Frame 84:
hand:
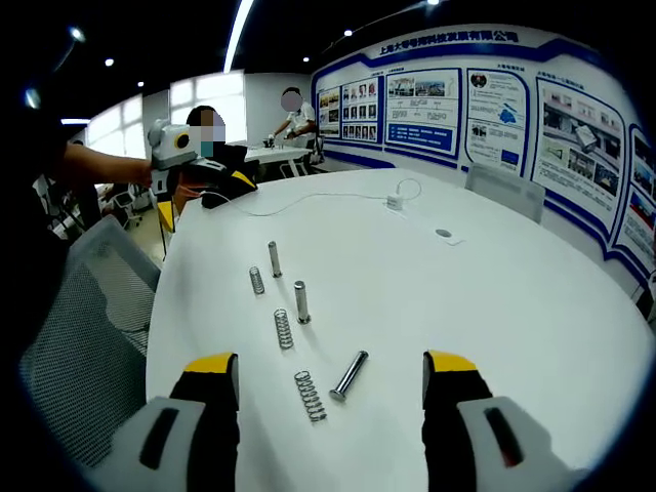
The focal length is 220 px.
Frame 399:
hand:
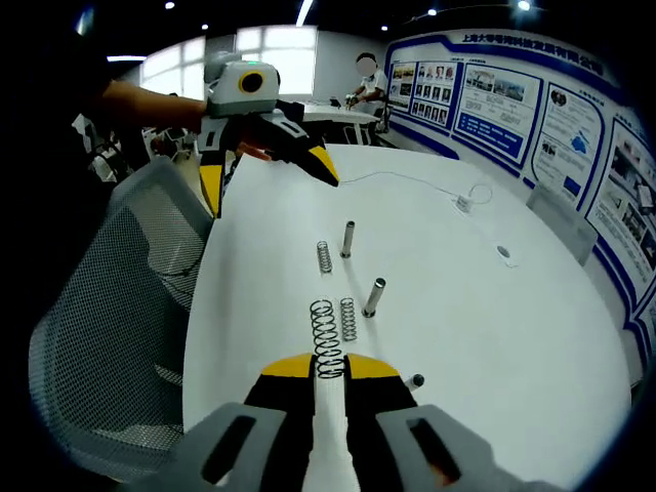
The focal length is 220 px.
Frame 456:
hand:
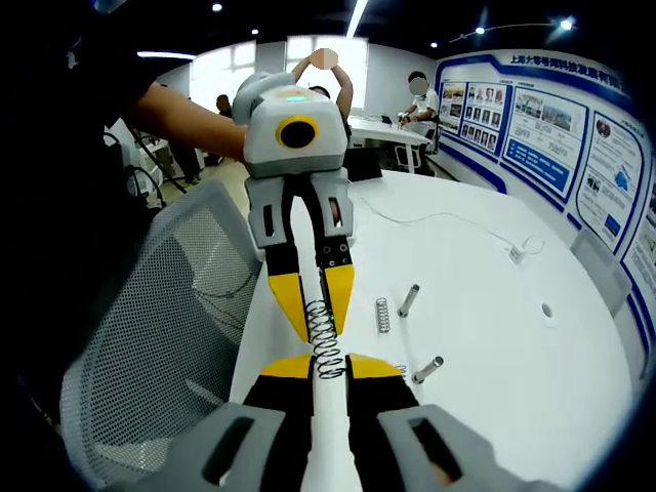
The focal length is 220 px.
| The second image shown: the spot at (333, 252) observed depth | 0.328 metres |
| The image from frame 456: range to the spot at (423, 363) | 0.236 metres |
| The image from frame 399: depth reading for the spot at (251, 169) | 0.559 metres |
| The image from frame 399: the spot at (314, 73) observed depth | 3.202 metres |
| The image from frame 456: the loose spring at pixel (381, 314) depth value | 0.289 metres |
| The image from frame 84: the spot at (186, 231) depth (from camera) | 0.480 metres |
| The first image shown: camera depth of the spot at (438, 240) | 0.428 metres |
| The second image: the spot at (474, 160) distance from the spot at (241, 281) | 2.800 metres |
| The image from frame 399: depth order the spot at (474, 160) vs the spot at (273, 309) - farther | the spot at (474, 160) |
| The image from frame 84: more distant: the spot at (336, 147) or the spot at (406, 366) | the spot at (336, 147) |
